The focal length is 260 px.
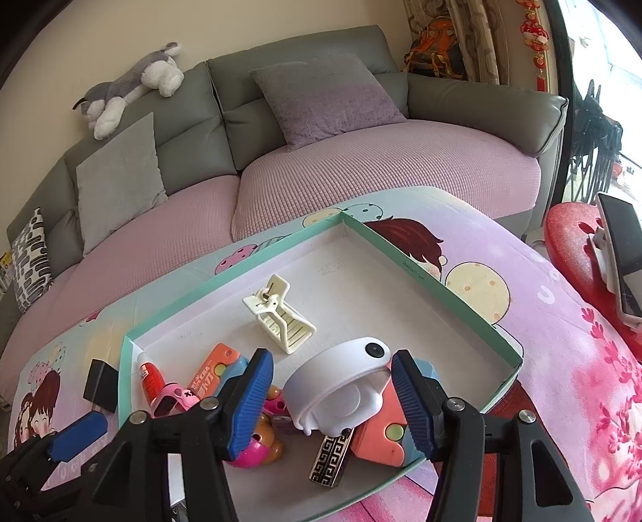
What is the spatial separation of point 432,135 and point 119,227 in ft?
3.205

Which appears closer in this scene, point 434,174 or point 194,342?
point 194,342

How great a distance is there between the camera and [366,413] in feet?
0.382

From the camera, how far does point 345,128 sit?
71.1cm

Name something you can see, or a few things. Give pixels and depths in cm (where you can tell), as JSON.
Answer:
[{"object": "shallow teal-rimmed tray", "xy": [432, 283], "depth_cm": 18.2}, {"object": "patterned lighter", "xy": [331, 462], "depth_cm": 10.9}, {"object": "red stool", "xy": [576, 242]}, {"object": "phone", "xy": [630, 267]}, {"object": "cream hair clip", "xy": [281, 317], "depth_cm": 18.7}]

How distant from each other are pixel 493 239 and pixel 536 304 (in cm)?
9.4

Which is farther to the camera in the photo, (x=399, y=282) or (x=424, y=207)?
(x=424, y=207)

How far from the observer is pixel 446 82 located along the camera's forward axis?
73.4 centimetres

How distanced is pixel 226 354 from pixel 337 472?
0.396 feet

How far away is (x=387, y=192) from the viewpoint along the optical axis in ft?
1.203

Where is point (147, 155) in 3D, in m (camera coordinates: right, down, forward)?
(-0.588, -0.375, 0.679)

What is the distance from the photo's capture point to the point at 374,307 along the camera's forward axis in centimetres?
20.8

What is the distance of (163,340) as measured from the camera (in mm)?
239

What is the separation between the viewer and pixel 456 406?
6.7cm

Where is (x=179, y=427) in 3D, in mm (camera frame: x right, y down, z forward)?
(-49, 54, 63)

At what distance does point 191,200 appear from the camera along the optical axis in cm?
62.4

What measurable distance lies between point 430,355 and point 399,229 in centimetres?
15.3

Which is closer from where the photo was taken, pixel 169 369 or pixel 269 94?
pixel 169 369
